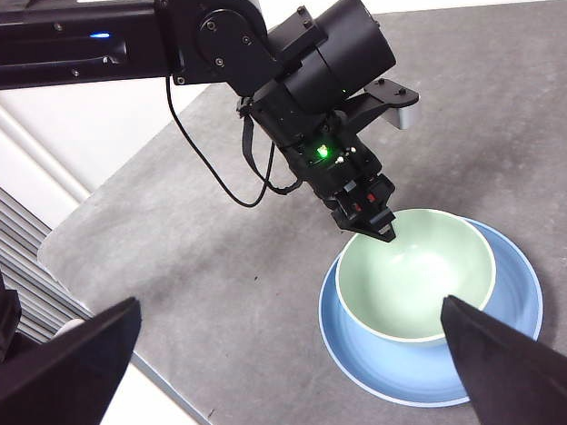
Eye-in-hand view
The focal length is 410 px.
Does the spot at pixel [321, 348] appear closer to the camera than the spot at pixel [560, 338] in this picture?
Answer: no
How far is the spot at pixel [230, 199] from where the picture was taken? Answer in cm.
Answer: ~63.8 cm
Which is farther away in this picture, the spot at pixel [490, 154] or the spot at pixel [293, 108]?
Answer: the spot at pixel [490, 154]
